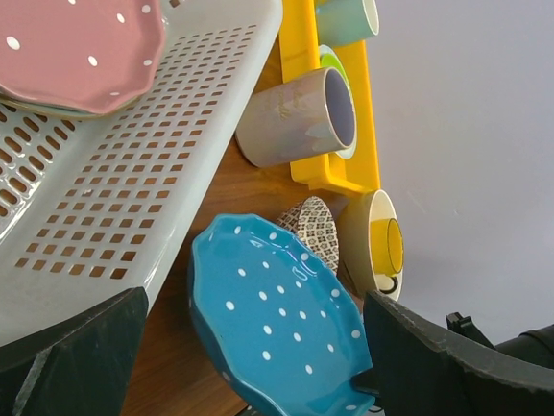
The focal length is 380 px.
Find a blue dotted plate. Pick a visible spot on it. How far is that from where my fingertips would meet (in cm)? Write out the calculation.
Where the fingertips would meet: at (253, 295), depth ≈ 14.8 cm
Blue dotted plate: at (279, 327), depth ≈ 30.4 cm
Forward = object depth - fingertip depth = 30.4 - 14.8 = 15.6 cm
Right of the fingertips ≈ 1.3 cm
Down from the fingertips ≈ 5.1 cm
Straight-line distance = sqrt(forward^2 + right^2 + down^2) = sqrt(15.6^2 + 1.3^2 + 5.1^2) = 16.5 cm
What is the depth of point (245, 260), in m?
0.328
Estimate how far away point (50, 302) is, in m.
0.174
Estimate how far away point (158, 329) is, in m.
0.308
